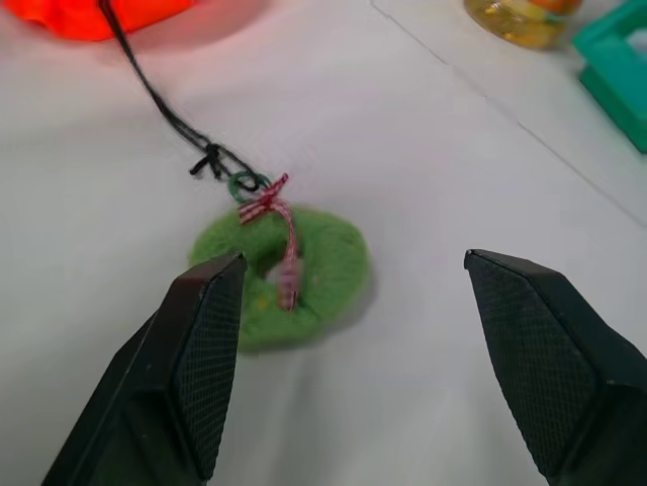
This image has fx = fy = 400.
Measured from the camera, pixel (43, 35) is 21 centimetres away.
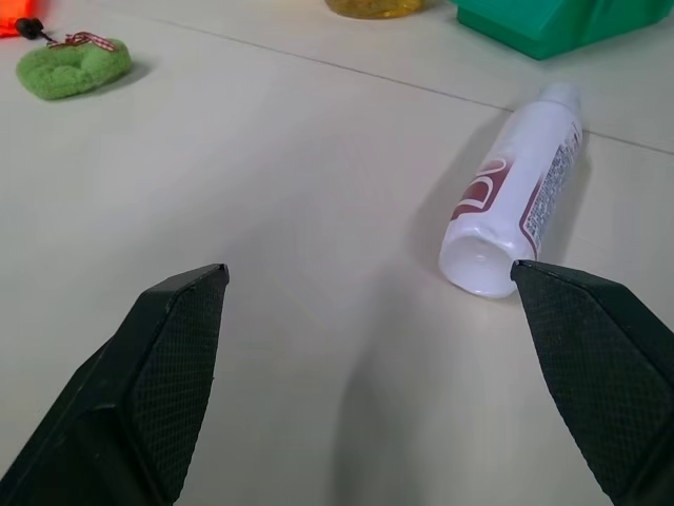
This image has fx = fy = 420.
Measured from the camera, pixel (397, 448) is 13 centimetres away.
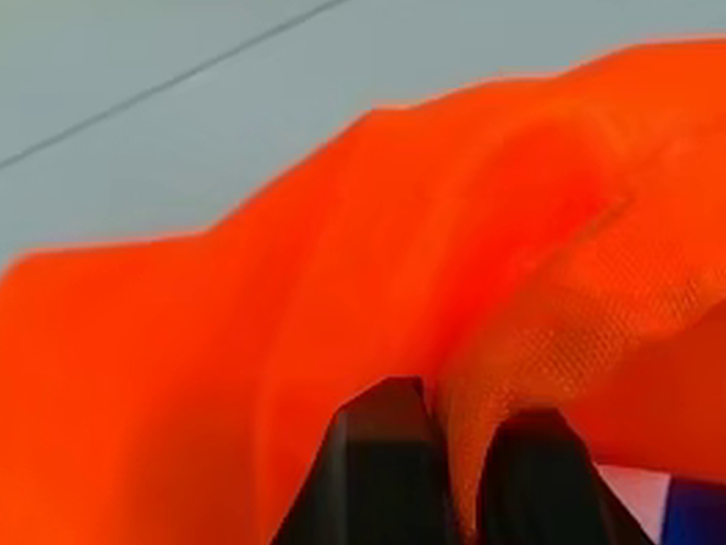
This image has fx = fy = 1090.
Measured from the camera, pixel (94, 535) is 16 centimetres away.
